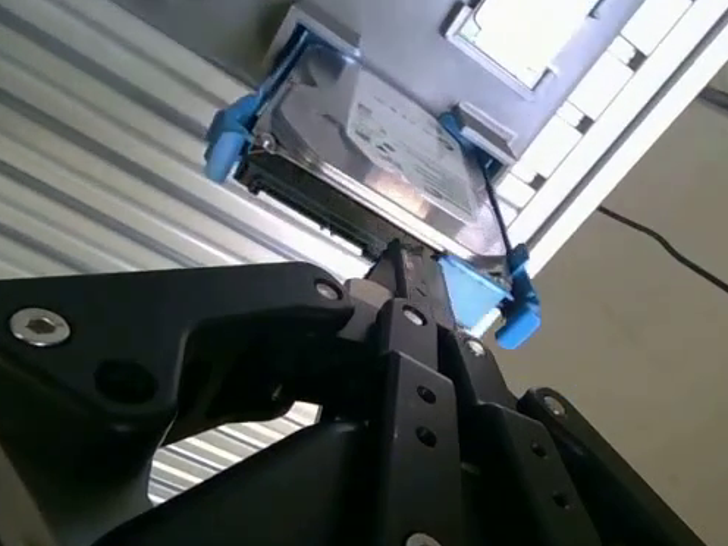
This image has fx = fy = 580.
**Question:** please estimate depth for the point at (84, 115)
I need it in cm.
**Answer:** 32.4 centimetres

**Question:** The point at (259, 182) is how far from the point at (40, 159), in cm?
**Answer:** 22.6 centimetres

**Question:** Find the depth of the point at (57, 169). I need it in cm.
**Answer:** 34.1 centimetres

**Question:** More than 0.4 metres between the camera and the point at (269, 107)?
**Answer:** No

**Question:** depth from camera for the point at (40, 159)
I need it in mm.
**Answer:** 338 millimetres

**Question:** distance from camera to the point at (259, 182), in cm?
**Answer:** 17.5 centimetres

